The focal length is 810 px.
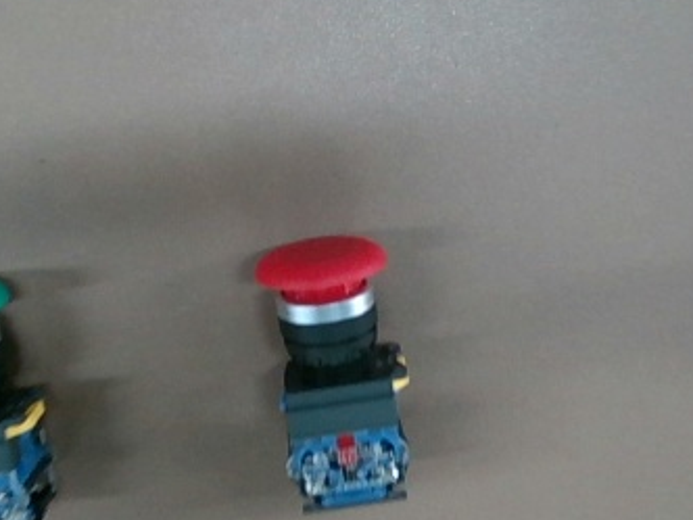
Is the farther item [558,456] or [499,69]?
[558,456]

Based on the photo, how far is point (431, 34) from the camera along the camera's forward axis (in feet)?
0.792

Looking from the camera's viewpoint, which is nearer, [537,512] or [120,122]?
[120,122]

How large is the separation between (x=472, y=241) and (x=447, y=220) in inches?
0.42

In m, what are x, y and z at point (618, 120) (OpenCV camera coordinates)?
(0.085, -0.043, 0.250)

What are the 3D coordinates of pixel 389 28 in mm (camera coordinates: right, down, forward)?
(13, -69, 241)

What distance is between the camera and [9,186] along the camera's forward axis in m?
0.245

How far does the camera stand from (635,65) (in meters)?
0.246

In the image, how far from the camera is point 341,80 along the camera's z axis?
0.243m

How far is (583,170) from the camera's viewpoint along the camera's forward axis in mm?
253

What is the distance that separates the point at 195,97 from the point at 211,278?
5.6cm

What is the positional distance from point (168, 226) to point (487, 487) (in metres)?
0.138

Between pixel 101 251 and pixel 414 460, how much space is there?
123 millimetres

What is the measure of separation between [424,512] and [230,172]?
0.436ft

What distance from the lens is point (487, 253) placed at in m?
0.258

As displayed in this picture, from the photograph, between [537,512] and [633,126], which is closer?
[633,126]

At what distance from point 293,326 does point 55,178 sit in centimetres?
8.6

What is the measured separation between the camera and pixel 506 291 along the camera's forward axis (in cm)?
26.1

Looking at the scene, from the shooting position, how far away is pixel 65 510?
27.0cm

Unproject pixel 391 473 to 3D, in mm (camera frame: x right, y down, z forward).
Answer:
(14, 64, 243)

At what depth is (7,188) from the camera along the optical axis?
0.806ft
